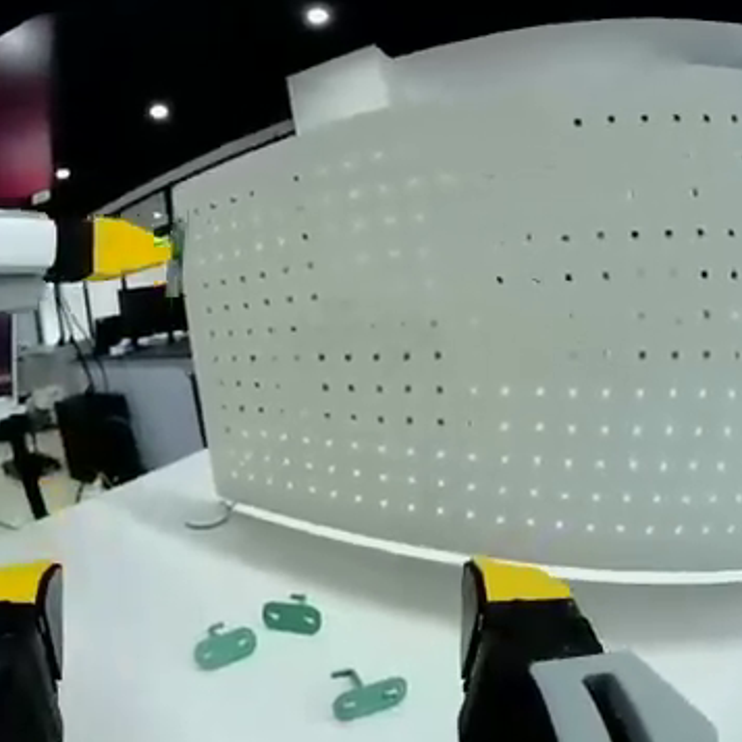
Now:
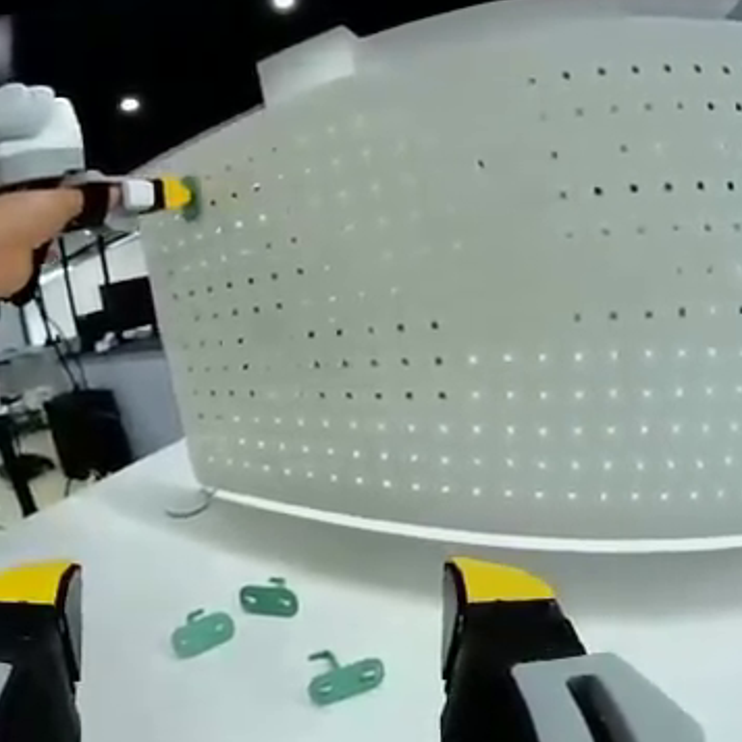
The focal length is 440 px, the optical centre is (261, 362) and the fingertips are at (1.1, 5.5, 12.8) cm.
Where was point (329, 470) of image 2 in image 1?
[352, 491]
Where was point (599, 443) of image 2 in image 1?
[617, 477]
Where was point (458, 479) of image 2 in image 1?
[481, 506]
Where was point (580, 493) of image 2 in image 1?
[597, 525]
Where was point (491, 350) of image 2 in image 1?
[514, 382]
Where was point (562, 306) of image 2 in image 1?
[578, 344]
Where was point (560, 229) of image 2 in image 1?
[578, 270]
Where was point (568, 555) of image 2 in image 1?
[583, 584]
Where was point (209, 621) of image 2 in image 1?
[232, 635]
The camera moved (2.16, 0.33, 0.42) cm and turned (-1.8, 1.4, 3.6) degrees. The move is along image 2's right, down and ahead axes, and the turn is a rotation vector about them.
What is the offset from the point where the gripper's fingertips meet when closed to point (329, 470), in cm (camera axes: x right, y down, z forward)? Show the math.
Same point in image 1: (352, 491)
Lens distortion: too large to triangulate
Estimated depth: about 37.9 cm
Right of the camera: about 6.0 cm
Down from the camera: about 9.7 cm
Offset = (right, down, depth) - fingertips = (6.0, 9.7, 37.9) - (1.1, 5.5, 12.8) = (4.9, 4.2, 25.1) cm
Between the fingers? no
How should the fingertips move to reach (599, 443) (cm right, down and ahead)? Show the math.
Same point in image 1: (617, 477)
Lens distortion: too large to triangulate
Estimated depth: about 22.9 cm
Right of the camera: about 22.9 cm
Down from the camera: about 5.5 cm
Offset = (right, down, depth) - fingertips = (22.9, 5.5, 22.9) - (1.1, 5.5, 12.8) = (21.8, 0.0, 10.1) cm
Between the fingers? no
